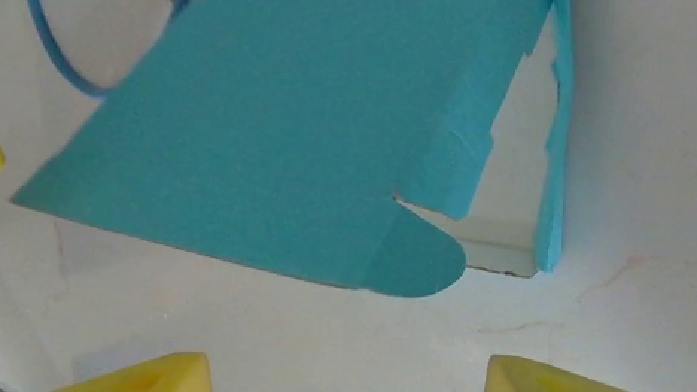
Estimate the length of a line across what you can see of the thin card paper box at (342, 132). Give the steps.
Real size ≈ 23.8 cm
Edge pixels: (23, 187), (570, 94)
Size in the image = √((570 − 23)² + (187 − 94)²) = 555 px
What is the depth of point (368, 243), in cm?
14.7
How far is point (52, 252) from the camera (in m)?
0.559
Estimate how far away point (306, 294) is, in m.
0.354
